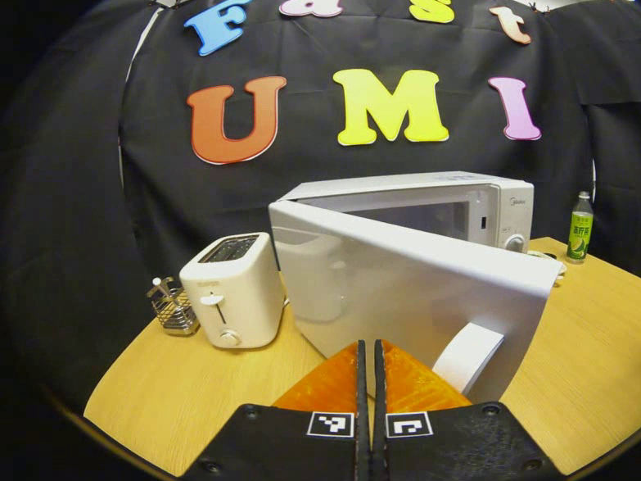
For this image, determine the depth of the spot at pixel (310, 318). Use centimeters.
31.5
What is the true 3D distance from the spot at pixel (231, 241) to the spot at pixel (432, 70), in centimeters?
80.8
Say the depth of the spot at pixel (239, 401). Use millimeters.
267
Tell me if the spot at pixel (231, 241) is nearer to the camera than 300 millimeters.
No.
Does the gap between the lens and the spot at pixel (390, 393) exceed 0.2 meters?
No.
